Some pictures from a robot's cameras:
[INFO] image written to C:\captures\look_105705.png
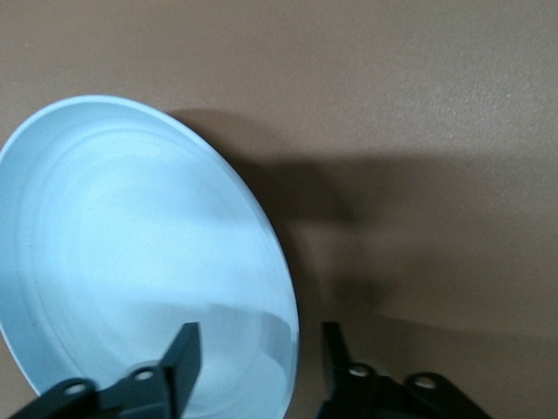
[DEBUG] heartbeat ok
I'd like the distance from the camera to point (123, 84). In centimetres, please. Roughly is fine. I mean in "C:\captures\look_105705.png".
roughly 19 cm
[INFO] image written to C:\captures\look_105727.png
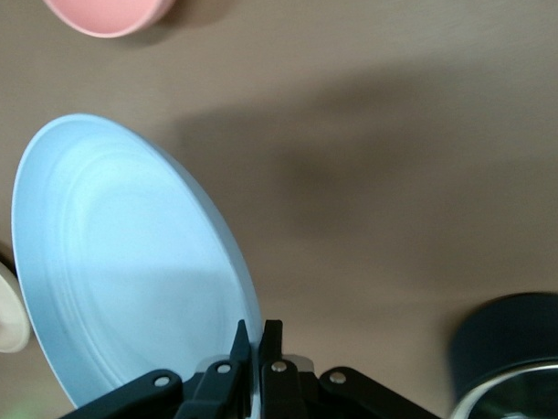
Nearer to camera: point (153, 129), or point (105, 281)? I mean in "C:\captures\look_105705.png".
point (153, 129)
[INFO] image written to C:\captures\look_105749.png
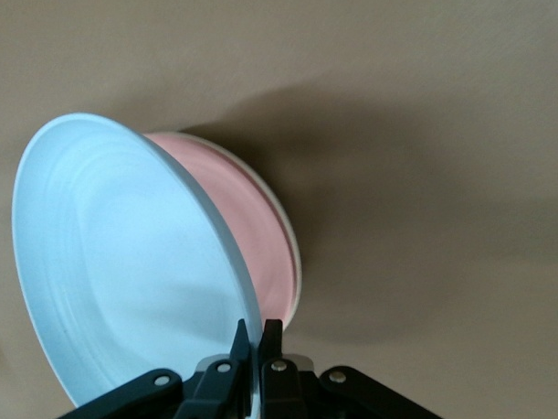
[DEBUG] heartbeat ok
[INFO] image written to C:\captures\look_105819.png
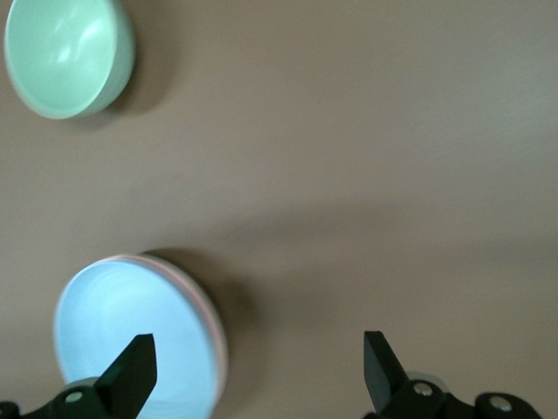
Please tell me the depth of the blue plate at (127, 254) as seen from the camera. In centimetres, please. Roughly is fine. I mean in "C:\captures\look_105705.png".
roughly 20 cm
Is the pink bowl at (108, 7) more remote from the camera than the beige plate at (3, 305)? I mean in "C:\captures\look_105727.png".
no
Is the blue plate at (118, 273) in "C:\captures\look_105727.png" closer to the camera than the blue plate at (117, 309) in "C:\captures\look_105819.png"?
yes
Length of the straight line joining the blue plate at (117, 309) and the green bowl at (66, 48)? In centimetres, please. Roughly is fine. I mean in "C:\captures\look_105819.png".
roughly 27 cm
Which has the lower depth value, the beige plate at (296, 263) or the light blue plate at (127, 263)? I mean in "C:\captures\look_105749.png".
the light blue plate
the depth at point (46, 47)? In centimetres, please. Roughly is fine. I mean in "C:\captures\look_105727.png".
roughly 37 cm
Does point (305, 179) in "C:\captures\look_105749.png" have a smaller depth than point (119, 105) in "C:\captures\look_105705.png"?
no
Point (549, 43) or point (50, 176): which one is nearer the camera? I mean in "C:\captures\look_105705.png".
point (549, 43)
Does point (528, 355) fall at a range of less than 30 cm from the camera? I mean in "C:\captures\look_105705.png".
yes
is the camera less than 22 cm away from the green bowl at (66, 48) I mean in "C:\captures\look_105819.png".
no
